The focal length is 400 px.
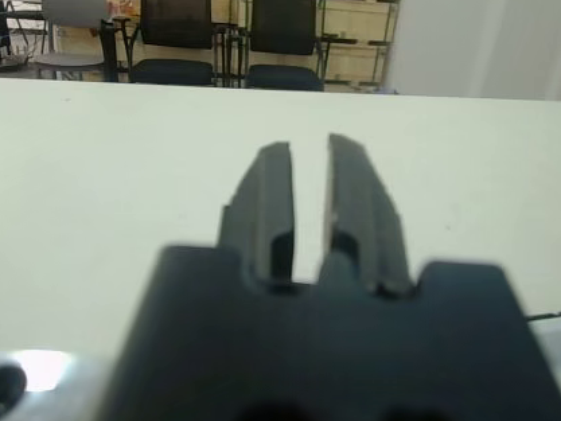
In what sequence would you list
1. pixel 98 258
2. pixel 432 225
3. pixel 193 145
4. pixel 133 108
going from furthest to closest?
pixel 133 108 > pixel 193 145 > pixel 432 225 > pixel 98 258

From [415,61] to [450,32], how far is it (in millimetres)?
281

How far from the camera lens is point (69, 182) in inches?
12.99

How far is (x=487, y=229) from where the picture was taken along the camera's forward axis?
29.4cm

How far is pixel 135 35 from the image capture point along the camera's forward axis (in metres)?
2.122

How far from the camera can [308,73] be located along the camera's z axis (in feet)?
7.533

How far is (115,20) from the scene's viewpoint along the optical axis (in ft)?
6.542

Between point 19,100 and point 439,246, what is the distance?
0.525 meters

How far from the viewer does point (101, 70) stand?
6.548 feet

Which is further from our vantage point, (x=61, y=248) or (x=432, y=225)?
(x=432, y=225)

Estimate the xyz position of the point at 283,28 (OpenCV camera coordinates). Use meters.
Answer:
(0.014, -1.060, 2.247)

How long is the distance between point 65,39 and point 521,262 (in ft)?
8.218

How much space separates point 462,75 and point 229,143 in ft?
8.781

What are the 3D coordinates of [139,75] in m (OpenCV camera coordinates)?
(-0.742, -0.710, 2.093)

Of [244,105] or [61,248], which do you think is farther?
[244,105]

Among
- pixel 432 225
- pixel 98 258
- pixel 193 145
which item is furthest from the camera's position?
pixel 193 145

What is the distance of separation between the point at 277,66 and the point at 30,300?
233.8 cm

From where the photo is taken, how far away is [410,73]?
2.603m

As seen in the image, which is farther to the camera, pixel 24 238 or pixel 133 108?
pixel 133 108

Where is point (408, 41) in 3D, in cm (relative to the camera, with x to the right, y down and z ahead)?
(84.7, -112.5, 251.4)

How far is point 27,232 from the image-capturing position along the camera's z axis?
0.875ft

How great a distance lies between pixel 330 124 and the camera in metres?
0.502

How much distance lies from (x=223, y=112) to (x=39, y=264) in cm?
33.0
